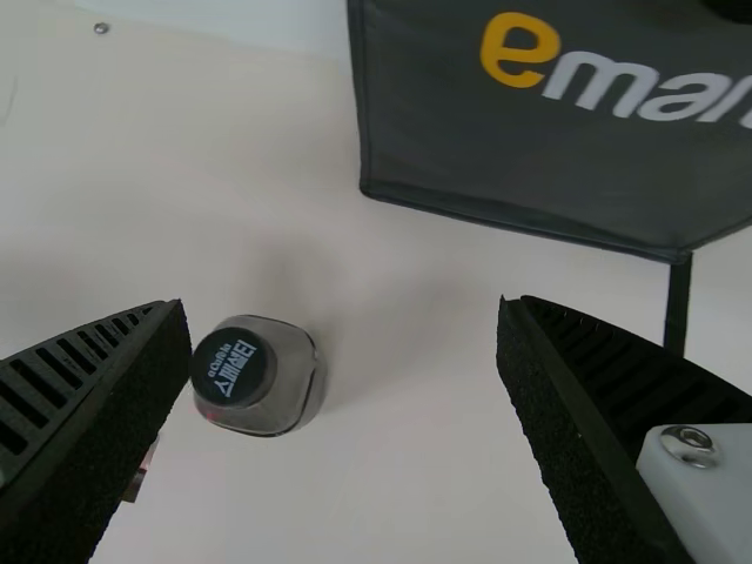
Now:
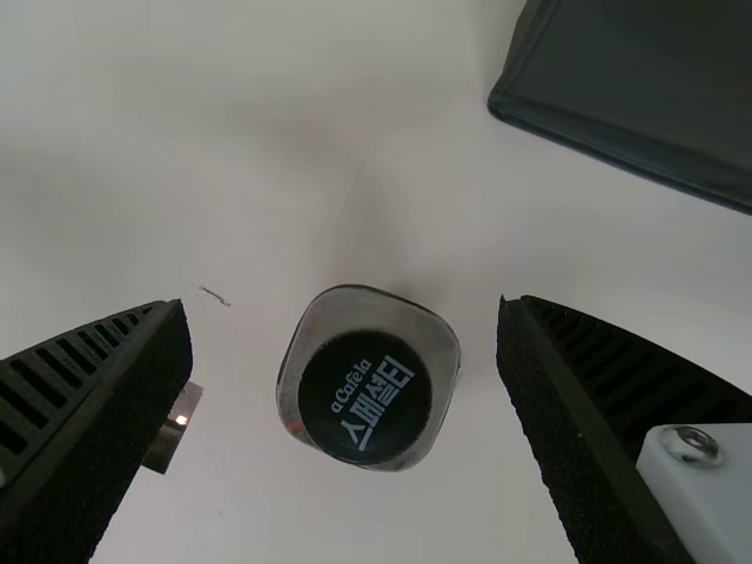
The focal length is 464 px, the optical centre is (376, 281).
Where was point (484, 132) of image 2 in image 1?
[361, 208]
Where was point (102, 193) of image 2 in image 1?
[74, 293]
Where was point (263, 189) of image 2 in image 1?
[198, 273]
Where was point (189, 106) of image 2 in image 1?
[139, 220]
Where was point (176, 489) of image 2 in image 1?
[141, 524]
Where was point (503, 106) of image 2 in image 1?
[371, 188]
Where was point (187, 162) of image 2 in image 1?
[139, 261]
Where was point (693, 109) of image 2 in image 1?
[481, 173]
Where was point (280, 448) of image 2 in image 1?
[224, 476]
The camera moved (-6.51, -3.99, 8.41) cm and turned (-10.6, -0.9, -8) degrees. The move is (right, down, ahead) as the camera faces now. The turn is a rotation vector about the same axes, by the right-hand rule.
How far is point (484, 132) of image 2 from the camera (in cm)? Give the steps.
Same point in image 1: (361, 208)
Lens distortion: small
Corrected for the turn = (361, 208) rotated by (10.6, 0.9, 8) degrees = (385, 116)
Parallax in x = 385 - 484 = -99 px
Pixels from centre = 385 - 376 = 9 px
Depth = (focal length × move right - pixels from centre × move ahead) / parallax = (464 × (-6.51) - 9 × 8.41) / (-99) = (-3020.64 - 75.69) / (-99) = -3096.33 / (-99) = 31.3 cm
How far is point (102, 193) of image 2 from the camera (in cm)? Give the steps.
Same point in image 1: (74, 293)
Lens distortion: small
Corrected for the turn = (74, 293) rotated by (10.6, 0.9, 8) degrees = (85, 165)
Parallax in y = 165 - 193 = -28 px
Pixels from centre = 165 - 281 = -116 px
Depth = (focal length × move down - pixels from centre × move ahead) / parallax = (464 × (-3.99) - (-116) × 8.41) / (-28) = (-1851.36 - (-975.56)) / (-28) = -875.8 / (-28) = 31.3 cm
